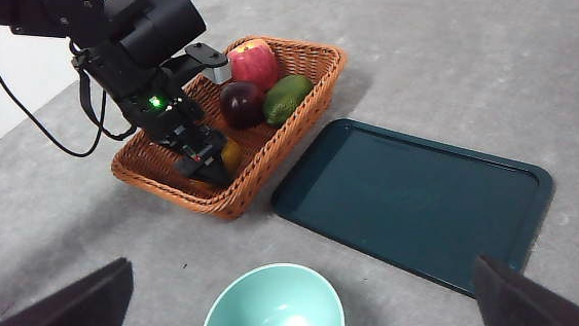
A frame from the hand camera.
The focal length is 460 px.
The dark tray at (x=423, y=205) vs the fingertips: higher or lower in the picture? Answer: Higher
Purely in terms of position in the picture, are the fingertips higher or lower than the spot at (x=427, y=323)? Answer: Higher
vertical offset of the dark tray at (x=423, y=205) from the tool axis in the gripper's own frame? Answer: Down: 14.9 centimetres
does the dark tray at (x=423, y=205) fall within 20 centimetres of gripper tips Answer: No
